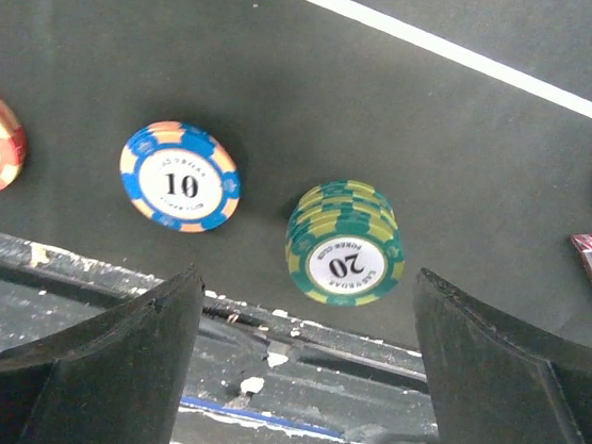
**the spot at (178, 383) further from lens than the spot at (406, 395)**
No

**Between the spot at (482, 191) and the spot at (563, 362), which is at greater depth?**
spot at (482, 191)

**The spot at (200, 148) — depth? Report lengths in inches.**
5

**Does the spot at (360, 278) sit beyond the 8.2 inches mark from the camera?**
No

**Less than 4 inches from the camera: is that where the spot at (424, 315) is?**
No

